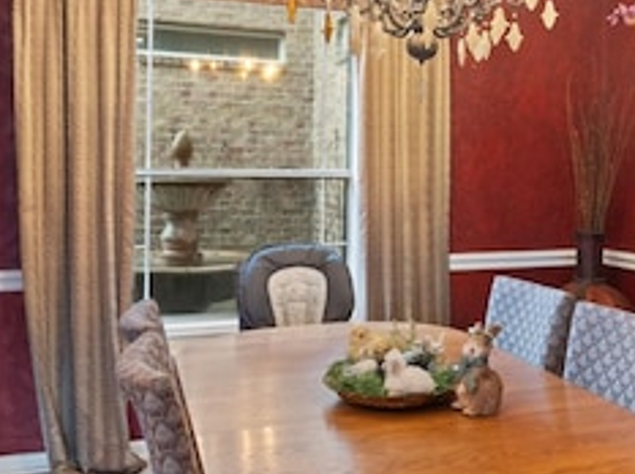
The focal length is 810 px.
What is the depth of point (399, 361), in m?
2.100
